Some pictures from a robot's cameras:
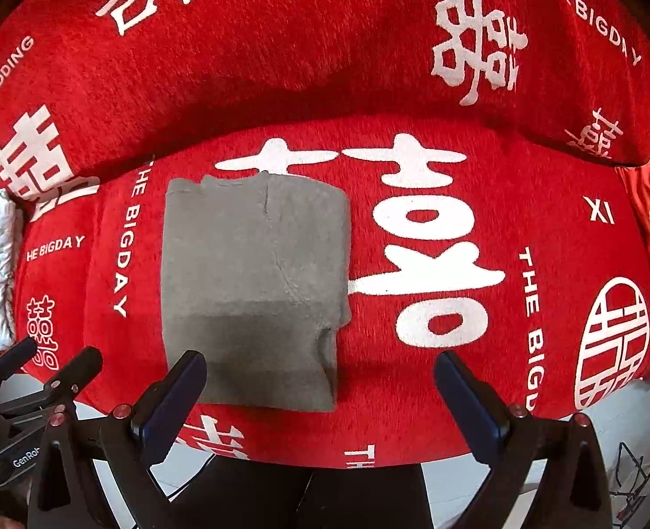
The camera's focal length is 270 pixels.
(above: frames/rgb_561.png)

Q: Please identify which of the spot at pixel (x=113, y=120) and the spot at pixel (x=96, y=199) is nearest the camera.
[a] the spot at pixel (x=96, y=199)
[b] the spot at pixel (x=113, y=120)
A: [b]
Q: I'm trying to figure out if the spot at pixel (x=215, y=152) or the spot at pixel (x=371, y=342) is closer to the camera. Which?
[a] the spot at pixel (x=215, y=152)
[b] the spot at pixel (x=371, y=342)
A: [b]
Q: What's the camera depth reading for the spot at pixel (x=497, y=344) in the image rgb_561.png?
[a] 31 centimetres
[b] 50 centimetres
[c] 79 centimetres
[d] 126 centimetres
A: [a]
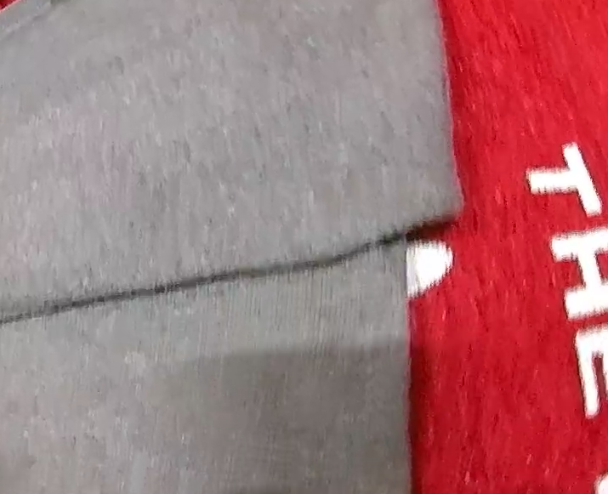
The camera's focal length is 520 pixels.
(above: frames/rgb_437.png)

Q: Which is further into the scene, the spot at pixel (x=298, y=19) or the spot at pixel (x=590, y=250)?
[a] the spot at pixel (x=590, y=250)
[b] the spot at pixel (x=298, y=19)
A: [b]
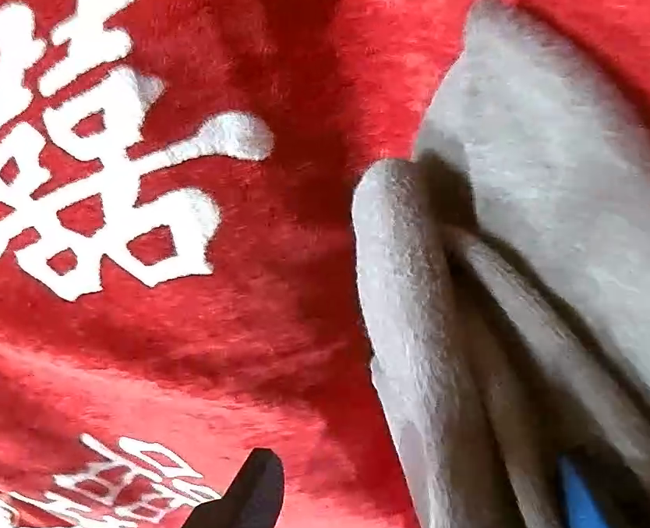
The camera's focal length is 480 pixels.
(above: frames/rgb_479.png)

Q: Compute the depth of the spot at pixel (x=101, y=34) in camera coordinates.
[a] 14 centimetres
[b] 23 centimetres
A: [b]
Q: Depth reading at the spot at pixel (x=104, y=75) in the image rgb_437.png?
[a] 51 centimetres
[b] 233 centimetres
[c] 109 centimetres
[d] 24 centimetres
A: [d]
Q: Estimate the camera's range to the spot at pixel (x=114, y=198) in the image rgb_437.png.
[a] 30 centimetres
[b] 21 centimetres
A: [b]
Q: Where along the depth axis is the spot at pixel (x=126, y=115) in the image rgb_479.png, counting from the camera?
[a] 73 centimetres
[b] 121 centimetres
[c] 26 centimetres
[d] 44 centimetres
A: [c]
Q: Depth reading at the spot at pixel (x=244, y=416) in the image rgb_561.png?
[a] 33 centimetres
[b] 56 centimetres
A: [a]
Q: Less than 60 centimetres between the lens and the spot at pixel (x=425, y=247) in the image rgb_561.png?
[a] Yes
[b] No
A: [a]
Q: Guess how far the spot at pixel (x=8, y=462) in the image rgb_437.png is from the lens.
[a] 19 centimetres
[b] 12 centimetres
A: [a]
